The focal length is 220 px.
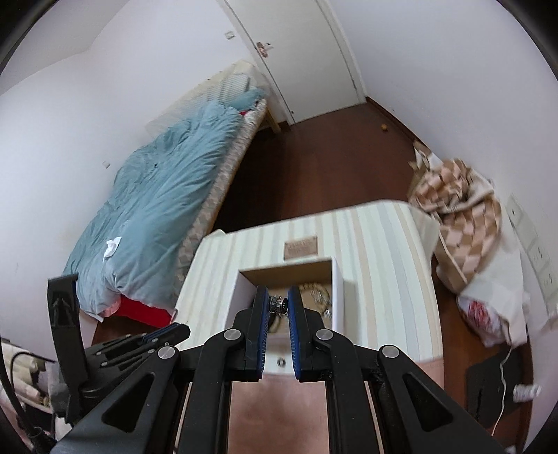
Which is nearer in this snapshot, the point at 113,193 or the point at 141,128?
the point at 113,193

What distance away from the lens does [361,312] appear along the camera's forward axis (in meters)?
0.312

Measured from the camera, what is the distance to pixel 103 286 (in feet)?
1.678

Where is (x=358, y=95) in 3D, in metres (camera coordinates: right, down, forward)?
(0.881, -1.545, 1.845)

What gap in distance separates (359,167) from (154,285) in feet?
4.174

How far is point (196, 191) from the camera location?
74.3cm

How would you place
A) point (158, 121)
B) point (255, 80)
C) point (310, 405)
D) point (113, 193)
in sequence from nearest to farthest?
point (310, 405)
point (113, 193)
point (255, 80)
point (158, 121)

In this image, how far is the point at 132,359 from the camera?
0.133 meters

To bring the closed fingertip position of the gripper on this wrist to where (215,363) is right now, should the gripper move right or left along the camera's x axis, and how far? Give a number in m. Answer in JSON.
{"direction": "left", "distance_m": 0.022}

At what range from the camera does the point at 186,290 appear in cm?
52.7

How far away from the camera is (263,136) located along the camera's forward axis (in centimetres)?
231.5

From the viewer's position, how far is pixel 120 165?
1.913 meters

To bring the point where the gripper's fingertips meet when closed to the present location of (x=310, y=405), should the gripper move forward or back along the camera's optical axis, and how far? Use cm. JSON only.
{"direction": "forward", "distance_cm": 11.8}

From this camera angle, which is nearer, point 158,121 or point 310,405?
point 310,405

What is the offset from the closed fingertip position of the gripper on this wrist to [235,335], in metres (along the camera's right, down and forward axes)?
(-0.017, 0.001, -0.054)

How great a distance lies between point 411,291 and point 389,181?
0.974m

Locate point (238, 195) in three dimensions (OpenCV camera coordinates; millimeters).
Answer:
(-307, -329, 1645)

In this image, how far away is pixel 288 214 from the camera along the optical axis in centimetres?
125.2

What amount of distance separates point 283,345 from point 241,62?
232.3 centimetres

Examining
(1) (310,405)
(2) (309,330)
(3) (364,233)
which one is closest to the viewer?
(2) (309,330)

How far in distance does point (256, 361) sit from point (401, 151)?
1527 millimetres

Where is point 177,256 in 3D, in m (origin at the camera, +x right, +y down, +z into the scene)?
(-0.316, 0.060, 0.629)

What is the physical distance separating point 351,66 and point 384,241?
2.208 metres

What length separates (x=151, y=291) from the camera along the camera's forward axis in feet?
1.692

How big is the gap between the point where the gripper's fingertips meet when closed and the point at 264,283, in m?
0.284

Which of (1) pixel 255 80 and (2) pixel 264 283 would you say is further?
(1) pixel 255 80

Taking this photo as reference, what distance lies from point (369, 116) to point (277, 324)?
79.88 inches
